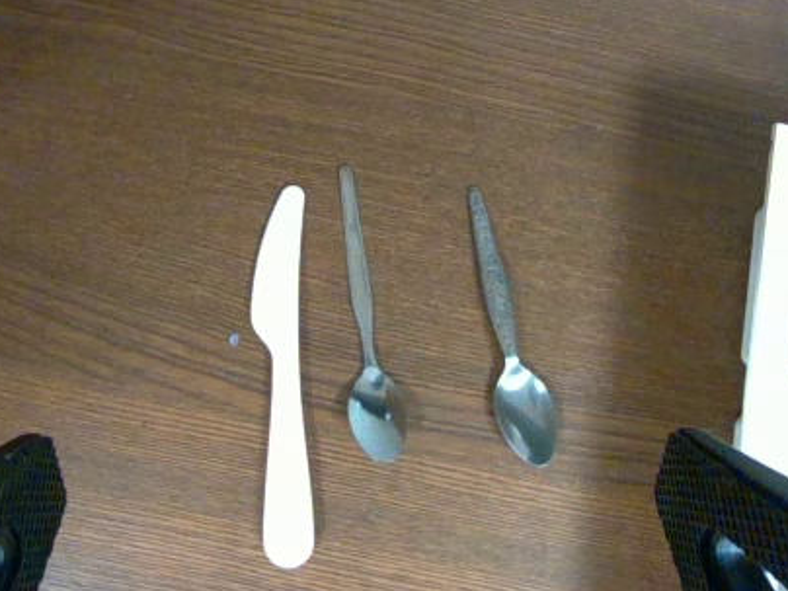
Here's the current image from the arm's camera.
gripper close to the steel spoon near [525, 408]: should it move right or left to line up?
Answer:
Right
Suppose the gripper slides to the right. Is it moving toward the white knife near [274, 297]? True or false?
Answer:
False
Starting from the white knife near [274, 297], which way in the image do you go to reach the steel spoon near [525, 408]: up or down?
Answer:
Down
